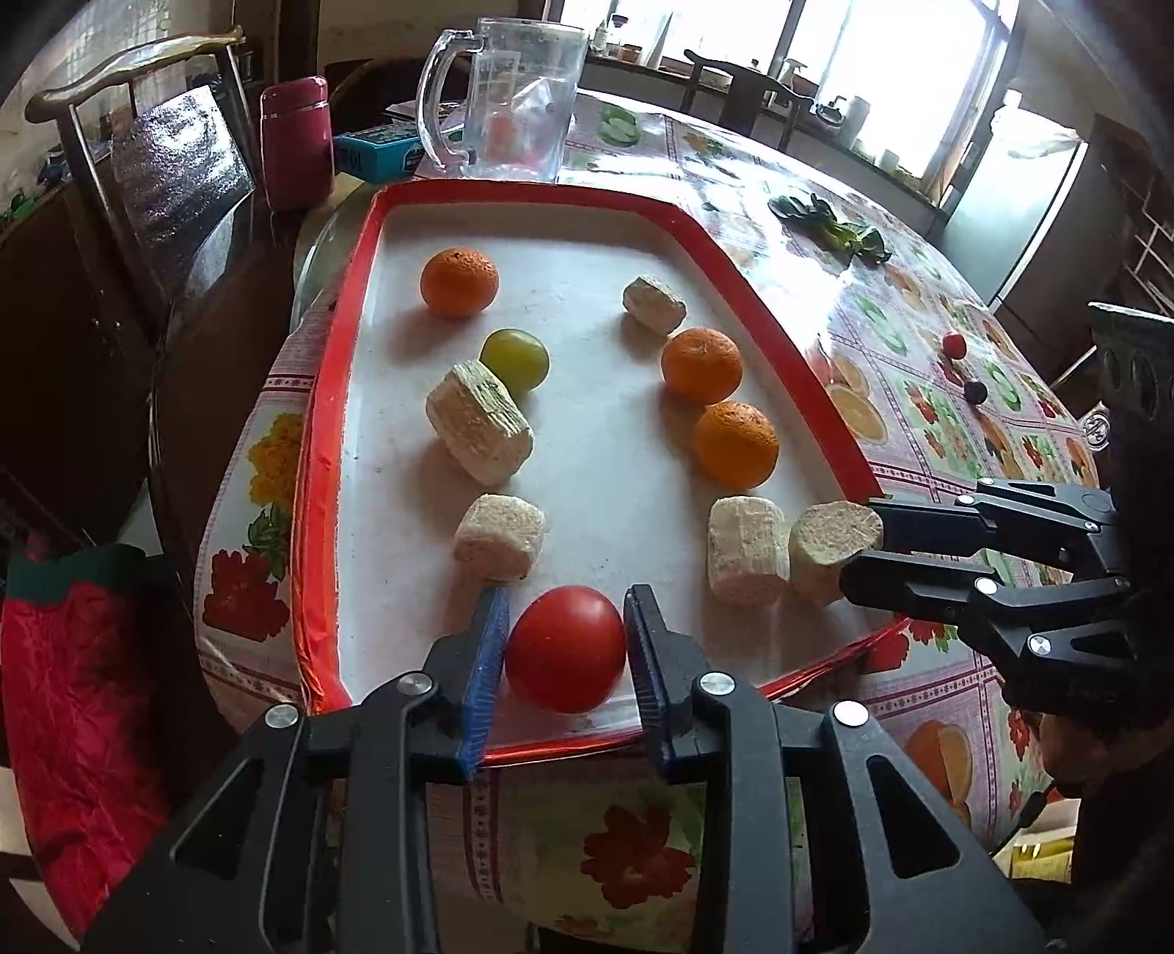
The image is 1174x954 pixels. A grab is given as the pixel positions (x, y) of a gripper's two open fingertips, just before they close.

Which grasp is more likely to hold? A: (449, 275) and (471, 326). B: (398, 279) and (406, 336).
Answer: A

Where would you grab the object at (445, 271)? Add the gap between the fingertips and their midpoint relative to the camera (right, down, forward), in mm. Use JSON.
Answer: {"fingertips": [[413, 285], [509, 309]], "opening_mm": 51, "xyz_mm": [-50, -89, 201]}

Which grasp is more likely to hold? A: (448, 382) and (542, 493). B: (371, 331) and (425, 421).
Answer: A

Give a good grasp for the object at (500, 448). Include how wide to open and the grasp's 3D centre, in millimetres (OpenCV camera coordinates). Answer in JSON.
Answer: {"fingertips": [[418, 468], [528, 416]], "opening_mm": 46, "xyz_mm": [-31, -14, 158]}

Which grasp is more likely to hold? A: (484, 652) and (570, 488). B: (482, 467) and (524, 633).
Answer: A

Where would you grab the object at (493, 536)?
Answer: [[422, 536], [573, 560]]

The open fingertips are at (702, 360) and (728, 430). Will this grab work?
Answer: No

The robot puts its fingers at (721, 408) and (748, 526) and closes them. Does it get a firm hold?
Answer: No

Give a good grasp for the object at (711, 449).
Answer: [[666, 441], [779, 480]]

